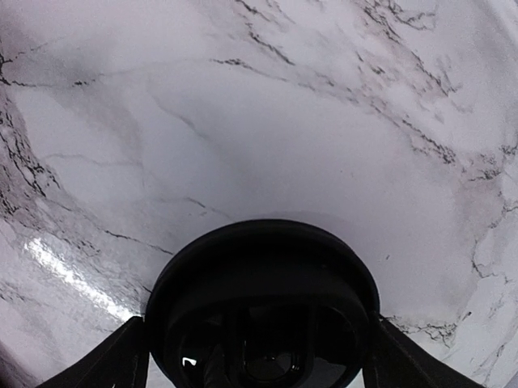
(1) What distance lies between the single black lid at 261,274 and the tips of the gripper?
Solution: 1.2 inches
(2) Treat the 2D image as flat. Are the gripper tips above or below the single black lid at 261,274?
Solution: below
